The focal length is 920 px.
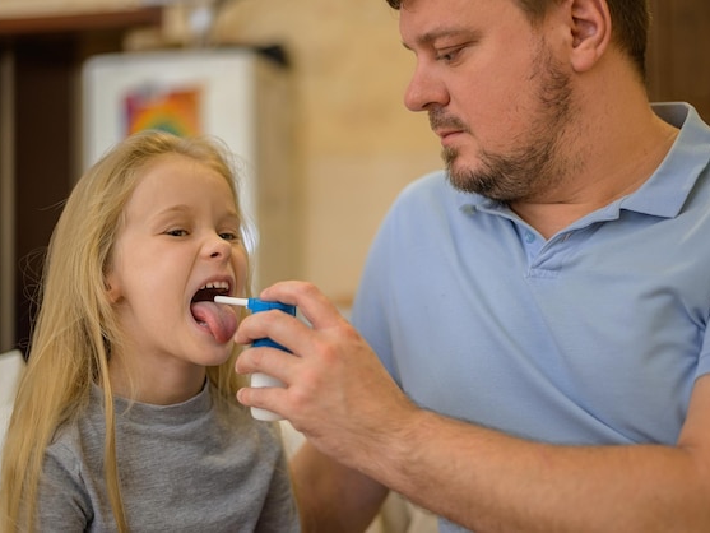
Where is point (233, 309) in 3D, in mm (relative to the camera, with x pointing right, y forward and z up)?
(-162, 1232, -57)

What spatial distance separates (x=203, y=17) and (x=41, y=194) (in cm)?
123

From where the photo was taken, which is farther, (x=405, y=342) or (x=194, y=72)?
(x=194, y=72)

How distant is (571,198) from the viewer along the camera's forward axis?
1.28m

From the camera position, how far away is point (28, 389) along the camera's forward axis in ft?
3.84

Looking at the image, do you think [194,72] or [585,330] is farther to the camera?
[194,72]

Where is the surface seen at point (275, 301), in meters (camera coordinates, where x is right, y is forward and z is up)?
(-0.09, 1.02, -0.04)

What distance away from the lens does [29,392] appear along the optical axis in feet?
3.82

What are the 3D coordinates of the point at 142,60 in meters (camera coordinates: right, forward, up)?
(-0.90, 3.92, 0.87)

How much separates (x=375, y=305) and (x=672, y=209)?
481 mm

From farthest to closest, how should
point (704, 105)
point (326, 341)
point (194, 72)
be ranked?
point (194, 72), point (704, 105), point (326, 341)

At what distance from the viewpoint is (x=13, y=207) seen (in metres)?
4.42

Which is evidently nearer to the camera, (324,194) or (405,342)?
(405,342)

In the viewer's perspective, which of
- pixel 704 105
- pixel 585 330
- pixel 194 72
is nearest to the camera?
pixel 585 330

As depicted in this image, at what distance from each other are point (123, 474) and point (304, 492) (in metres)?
0.33

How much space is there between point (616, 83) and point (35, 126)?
3.75 meters

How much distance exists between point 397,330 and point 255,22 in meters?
3.15

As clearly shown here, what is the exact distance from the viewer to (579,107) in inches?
49.7

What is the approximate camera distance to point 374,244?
147 centimetres

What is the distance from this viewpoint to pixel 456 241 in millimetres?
1347

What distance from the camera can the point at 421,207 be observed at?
4.67 feet

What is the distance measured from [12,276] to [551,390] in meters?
3.73

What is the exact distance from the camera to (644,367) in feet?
3.67
